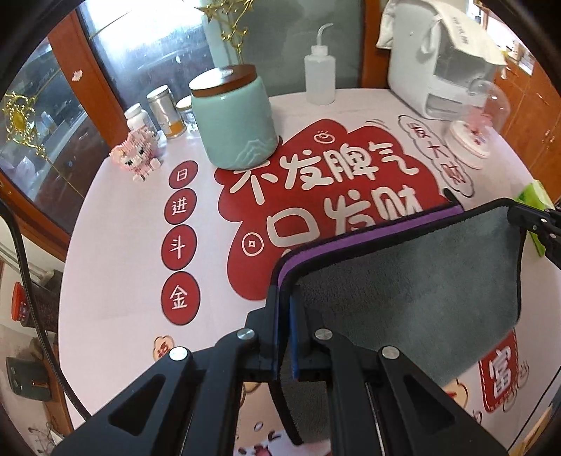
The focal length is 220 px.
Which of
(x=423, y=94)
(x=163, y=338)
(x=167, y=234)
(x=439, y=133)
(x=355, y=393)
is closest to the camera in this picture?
(x=355, y=393)

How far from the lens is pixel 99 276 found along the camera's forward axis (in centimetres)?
25.1

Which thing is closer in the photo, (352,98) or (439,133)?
(439,133)

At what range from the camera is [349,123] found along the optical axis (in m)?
0.340

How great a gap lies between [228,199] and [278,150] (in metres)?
0.114

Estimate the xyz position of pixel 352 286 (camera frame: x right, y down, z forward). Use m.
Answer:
(0.053, 0.035, 0.147)

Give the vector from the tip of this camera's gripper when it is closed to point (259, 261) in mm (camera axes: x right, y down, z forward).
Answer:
(-21, -9, 107)

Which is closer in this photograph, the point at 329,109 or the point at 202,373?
the point at 202,373

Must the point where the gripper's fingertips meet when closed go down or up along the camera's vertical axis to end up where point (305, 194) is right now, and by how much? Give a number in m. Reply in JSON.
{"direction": "up", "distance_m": 0.090}

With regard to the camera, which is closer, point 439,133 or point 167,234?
point 167,234

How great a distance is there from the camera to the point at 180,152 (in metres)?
0.354

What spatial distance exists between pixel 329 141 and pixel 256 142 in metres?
0.128

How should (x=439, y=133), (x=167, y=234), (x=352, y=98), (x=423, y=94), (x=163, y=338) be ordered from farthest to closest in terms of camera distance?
(x=352, y=98) > (x=439, y=133) > (x=423, y=94) > (x=167, y=234) > (x=163, y=338)

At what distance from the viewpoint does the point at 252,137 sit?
0.257 meters

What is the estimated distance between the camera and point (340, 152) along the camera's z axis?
0.305m

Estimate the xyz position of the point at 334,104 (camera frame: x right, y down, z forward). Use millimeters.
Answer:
(117, -279, 379)

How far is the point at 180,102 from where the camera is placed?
1.114ft

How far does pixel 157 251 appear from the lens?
258mm

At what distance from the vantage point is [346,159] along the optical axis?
0.296 m

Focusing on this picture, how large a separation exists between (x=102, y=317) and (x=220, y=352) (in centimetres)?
29.1

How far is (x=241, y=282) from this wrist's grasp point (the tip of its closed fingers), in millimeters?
106

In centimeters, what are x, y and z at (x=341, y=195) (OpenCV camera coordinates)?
(8.0, -5.4, 26.6)

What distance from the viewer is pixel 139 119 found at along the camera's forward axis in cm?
32.8

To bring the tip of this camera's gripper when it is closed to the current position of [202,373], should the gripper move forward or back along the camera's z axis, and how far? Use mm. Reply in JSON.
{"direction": "back", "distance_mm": 68}

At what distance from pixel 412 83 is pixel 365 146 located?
0.226 m

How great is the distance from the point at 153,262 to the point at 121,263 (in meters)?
0.067
